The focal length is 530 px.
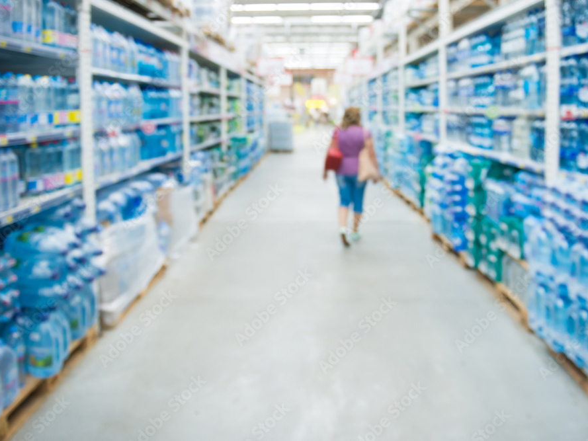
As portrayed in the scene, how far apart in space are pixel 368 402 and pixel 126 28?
412cm

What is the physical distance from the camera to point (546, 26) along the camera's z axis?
399 centimetres

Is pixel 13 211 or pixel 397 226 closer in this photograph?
pixel 13 211

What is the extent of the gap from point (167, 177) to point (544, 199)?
13.2ft

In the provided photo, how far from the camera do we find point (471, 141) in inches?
226

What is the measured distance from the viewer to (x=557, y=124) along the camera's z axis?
3.56 meters

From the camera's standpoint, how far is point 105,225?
413cm

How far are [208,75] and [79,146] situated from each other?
5.28m

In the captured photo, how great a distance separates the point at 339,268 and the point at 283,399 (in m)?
2.46

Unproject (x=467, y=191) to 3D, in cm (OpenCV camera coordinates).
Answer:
(175, -29, 533)

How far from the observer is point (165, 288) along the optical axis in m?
4.73

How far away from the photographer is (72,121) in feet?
11.3

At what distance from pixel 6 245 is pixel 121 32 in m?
3.08

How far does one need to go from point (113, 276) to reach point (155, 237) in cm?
105

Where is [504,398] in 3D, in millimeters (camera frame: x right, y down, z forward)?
(1140, 961, 2843)

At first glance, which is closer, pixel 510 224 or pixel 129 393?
pixel 129 393

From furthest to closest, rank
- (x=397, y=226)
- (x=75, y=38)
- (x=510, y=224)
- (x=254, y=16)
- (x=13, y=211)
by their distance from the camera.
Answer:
(x=254, y=16)
(x=397, y=226)
(x=510, y=224)
(x=75, y=38)
(x=13, y=211)

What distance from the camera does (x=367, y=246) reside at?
6026 mm

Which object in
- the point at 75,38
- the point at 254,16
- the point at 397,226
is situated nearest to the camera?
the point at 75,38

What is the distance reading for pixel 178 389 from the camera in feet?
9.84

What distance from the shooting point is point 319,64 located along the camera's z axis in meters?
35.7

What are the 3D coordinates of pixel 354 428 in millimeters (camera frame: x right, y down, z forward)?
(301, 1026, 2617)

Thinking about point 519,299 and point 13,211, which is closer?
point 13,211
